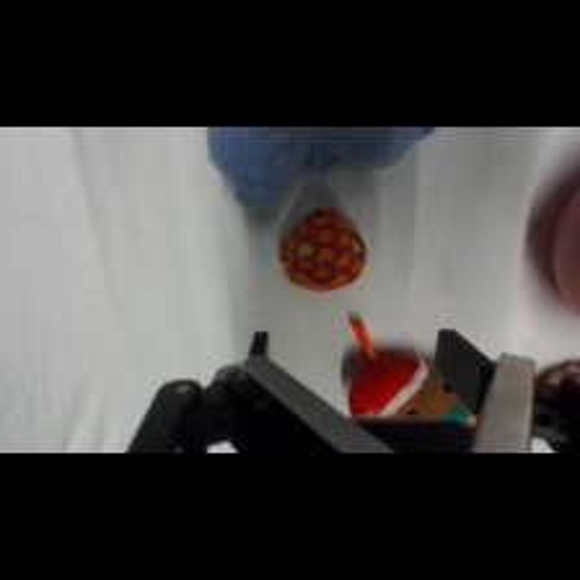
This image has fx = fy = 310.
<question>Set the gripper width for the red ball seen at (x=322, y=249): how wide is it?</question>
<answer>My estimate is 6.0 cm.</answer>
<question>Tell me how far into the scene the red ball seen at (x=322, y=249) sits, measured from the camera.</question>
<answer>I'd estimate 22.4 cm.</answer>
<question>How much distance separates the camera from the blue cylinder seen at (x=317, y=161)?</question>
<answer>Approximately 22.0 cm.</answer>
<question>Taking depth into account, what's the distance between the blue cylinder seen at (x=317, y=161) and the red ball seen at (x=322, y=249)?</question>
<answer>It comes to 6.2 cm.</answer>
